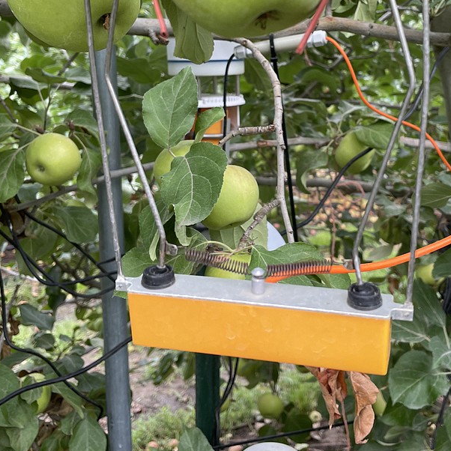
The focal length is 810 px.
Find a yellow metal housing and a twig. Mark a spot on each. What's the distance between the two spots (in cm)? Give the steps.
Yellow metal housing: pixel (263, 323), depth ≈ 30.8 cm
Twig: pixel (278, 132), depth ≈ 40.9 cm
Gap across the image ≈ 7.3 cm
Depth gap = 40.9 - 30.8 = 10.1 cm
Straight-line distance = √(gap across the image² + depth gap²) = √(7.3² + 10.1²) = 12.5 cm
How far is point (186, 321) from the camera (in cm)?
31.5
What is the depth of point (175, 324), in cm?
31.6
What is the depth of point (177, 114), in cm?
43.1
